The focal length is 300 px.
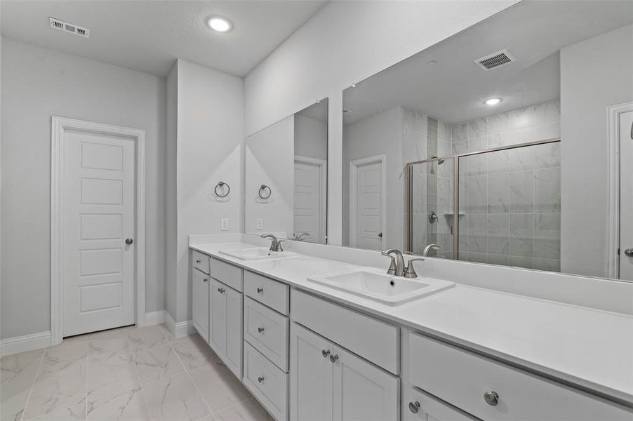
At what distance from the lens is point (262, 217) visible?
115 inches

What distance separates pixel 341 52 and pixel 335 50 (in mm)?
75

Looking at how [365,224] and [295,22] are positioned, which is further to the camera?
[295,22]

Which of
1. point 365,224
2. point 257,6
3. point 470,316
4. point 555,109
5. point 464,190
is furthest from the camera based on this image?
point 257,6

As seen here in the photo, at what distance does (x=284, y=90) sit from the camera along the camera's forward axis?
2.62 metres

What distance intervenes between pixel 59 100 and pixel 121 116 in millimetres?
492

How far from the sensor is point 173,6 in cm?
221

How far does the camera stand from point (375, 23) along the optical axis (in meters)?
1.78

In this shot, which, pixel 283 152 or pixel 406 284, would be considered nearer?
pixel 406 284

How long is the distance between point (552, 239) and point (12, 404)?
10.1ft

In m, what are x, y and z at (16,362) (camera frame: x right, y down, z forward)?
(-2.40, 1.22, 2.43)

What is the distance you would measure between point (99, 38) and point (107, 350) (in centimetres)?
269

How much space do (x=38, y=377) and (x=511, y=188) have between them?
3.25 meters

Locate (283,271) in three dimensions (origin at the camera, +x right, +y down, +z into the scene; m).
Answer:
(-0.18, 0.34, 1.68)

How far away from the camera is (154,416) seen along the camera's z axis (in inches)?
69.7

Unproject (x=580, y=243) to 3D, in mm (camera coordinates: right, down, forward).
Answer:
(922, 114, 1062)

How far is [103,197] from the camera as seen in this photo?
3.04m

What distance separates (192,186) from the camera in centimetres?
298

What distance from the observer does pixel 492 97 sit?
4.26ft

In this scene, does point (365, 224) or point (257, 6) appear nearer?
point (365, 224)

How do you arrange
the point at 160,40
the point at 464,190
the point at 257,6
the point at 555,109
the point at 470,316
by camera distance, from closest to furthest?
the point at 470,316 < the point at 555,109 < the point at 464,190 < the point at 257,6 < the point at 160,40

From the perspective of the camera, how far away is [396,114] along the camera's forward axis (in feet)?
5.59

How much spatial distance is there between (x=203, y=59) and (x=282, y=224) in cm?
181
